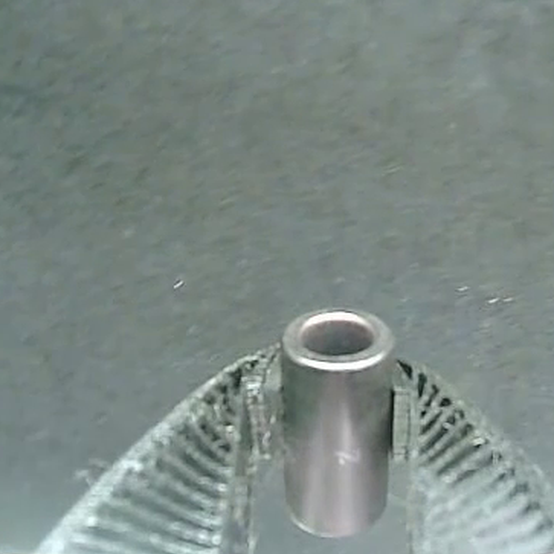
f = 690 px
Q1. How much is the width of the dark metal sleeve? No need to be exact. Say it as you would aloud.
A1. Two centimetres.

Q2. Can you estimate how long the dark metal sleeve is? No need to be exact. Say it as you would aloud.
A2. Four centimetres.

